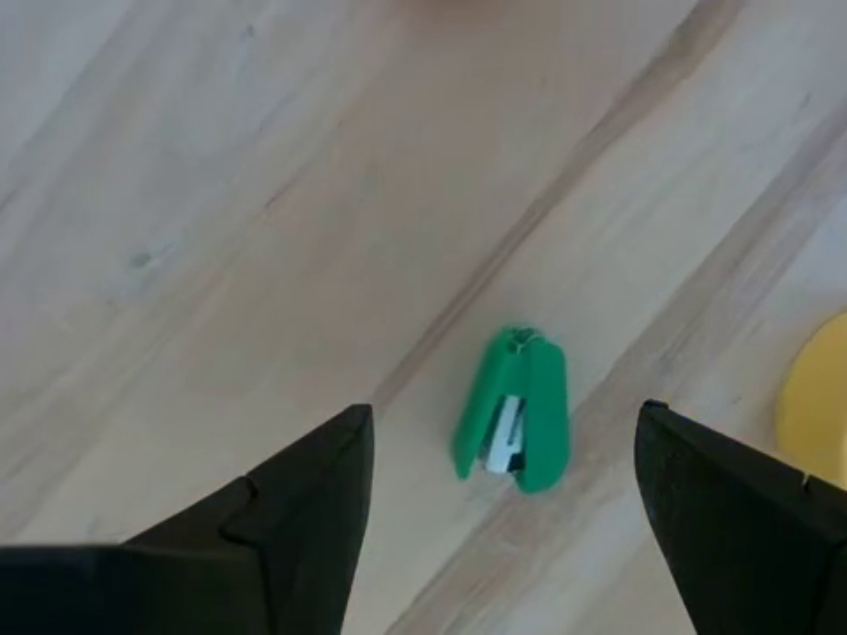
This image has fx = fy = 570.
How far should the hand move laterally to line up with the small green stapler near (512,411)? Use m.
Right by 0.005 meters
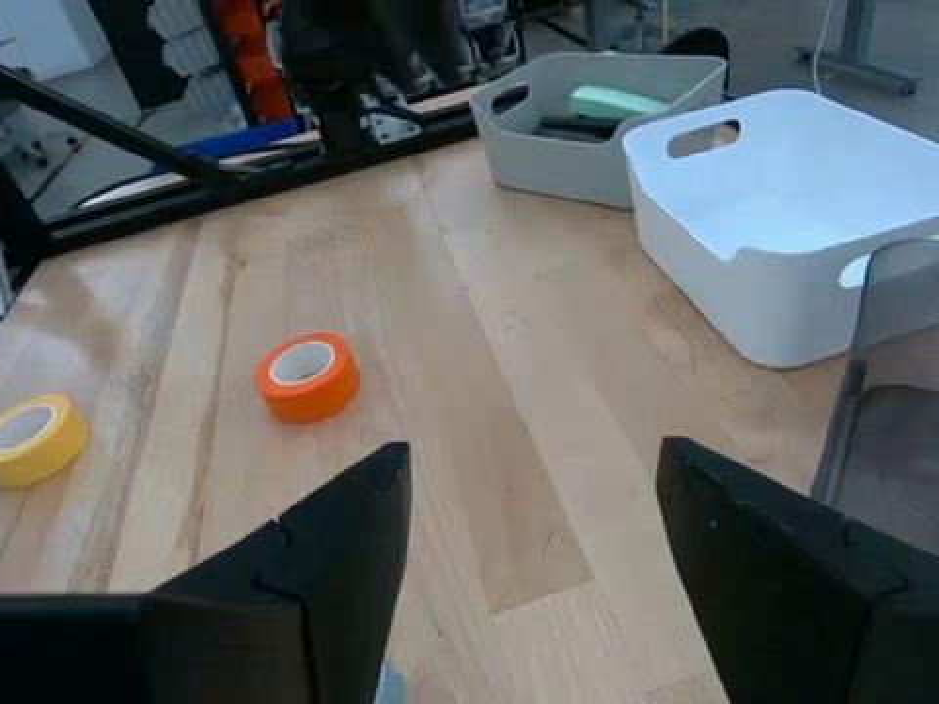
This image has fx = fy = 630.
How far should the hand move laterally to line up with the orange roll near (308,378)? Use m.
Left by 0.110 meters
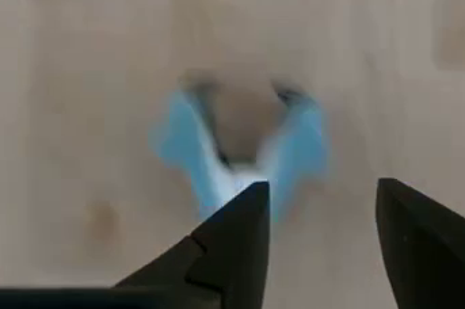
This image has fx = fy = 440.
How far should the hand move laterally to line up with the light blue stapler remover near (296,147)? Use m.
Left by 0.005 meters
